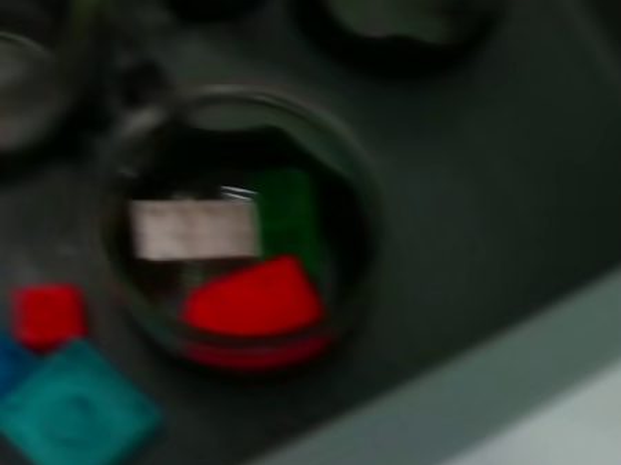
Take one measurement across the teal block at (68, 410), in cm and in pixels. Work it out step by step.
Real size ≈ 3.5 cm
Opposite edges: (31, 373), (123, 464)
Size in the image = √((123 - 31)² + (464 - 373)²) = 129 px
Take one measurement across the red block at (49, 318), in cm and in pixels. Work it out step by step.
Real size ≈ 1.9 cm
Opposite edges: (45, 285), (53, 349)
Size in the image = √((53 - 45)² + (349 - 285)²) = 64 px
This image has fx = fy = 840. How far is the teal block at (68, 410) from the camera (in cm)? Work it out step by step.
Depth = focal length · real size / size in the image = 840 · 3.5 / 129 = 22.8 cm
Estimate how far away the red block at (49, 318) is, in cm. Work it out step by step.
Depth = focal length · real size / size in the image = 840 · 1.9 / 64 = 24.9 cm
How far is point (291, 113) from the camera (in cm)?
23.7
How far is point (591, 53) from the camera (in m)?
0.301
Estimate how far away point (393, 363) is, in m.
0.258
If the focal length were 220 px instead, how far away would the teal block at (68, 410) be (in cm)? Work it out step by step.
Depth = focal length · real size / size in the image = 220 · 3.5 / 129 = 6.0 cm
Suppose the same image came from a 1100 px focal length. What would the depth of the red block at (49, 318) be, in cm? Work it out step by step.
Depth = focal length · real size / size in the image = 1100 · 1.9 / 64 = 32.7 cm
